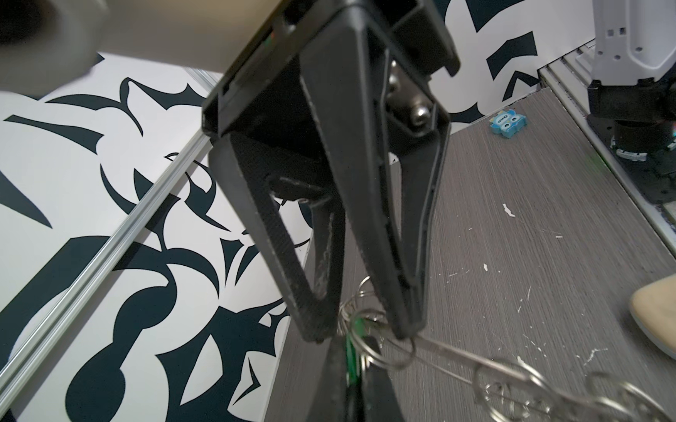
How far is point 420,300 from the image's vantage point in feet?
0.25

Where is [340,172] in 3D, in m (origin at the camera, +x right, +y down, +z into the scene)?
(0.001, -0.010, 0.072)

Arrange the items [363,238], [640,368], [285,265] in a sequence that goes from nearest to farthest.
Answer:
[363,238], [285,265], [640,368]

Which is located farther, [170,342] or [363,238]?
[170,342]

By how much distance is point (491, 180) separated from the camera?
0.52 meters

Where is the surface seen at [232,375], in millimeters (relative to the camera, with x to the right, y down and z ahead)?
(-230, 340, 592)

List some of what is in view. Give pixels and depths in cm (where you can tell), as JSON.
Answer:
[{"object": "grey metal keyring", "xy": [472, 359]}, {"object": "small blue toy", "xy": [507, 124], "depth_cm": 54.4}]

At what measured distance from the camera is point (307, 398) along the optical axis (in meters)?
0.53

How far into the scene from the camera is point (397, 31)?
0.08 metres

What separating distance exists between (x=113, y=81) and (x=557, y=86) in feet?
3.15

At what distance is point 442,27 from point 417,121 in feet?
0.09

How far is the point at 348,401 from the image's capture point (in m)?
0.07

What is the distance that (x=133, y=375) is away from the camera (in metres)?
0.48

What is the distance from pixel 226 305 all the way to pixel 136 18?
64.8 centimetres

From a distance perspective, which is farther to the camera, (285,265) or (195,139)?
(195,139)

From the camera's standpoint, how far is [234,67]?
3.95 inches

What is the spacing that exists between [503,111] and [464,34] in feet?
0.62

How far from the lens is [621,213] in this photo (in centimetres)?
34.6
